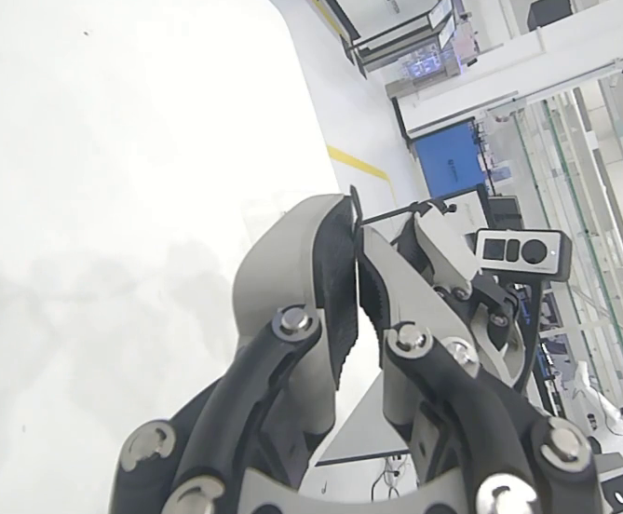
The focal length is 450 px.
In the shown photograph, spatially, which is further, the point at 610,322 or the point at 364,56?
the point at 610,322

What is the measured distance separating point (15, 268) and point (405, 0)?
11.075 ft

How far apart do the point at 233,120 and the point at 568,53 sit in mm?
3808

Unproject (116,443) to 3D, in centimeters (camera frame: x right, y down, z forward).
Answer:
(-10.0, 9.6, 23.6)

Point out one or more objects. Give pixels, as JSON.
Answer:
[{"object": "strap", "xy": [387, 217]}]

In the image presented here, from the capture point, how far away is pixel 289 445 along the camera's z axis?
9.5 centimetres

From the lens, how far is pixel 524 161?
457.8cm

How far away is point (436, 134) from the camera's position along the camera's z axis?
159.83 inches

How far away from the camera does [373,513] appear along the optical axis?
66 mm

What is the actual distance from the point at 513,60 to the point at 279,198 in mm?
3773

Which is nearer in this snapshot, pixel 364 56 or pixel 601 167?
pixel 364 56

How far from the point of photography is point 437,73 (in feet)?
12.191

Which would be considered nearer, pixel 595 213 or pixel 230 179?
pixel 230 179

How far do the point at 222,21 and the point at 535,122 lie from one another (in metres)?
5.135

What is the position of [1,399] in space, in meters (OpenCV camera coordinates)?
(-0.131, 0.060, 0.196)

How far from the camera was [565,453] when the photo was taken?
0.069 m

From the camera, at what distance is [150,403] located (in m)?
0.260

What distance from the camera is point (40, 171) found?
23.5 cm
